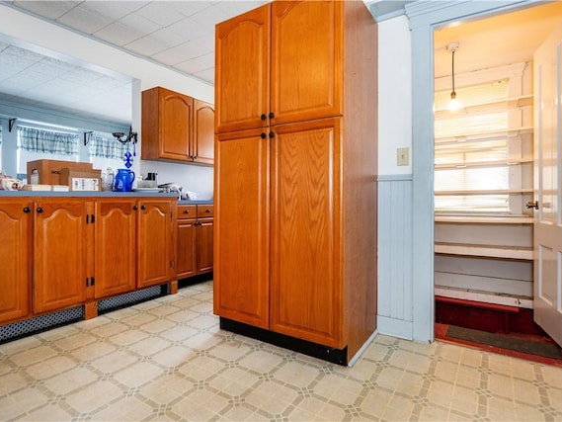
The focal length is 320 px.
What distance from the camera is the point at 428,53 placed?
76.5 inches

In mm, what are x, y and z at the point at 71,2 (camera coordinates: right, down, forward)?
(-1602, -1598, 2506)

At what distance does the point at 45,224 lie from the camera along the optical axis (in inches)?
84.7

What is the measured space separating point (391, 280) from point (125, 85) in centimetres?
410

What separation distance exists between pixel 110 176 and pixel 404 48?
2607 millimetres

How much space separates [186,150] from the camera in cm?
359

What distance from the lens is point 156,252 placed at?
2847 millimetres

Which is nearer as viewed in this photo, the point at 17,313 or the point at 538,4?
the point at 538,4

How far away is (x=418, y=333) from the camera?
199 centimetres

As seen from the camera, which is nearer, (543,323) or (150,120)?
(543,323)

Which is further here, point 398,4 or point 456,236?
point 456,236

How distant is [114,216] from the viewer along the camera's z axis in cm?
252

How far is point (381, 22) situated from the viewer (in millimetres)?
2111

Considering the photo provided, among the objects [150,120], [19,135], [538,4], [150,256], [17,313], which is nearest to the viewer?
[538,4]

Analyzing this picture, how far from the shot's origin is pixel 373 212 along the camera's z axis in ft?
6.74

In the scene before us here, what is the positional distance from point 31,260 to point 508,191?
3635 millimetres

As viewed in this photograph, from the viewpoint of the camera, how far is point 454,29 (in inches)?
95.8

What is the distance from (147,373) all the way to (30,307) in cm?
103

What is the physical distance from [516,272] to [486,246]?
1.16 feet

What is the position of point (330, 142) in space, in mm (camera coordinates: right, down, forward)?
(259, -354, 1649)

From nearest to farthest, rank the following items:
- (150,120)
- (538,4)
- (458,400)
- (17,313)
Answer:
1. (458,400)
2. (538,4)
3. (17,313)
4. (150,120)

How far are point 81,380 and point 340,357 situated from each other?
1297 millimetres

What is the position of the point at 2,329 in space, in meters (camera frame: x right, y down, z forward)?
(-1.73, 0.74, 2.04)
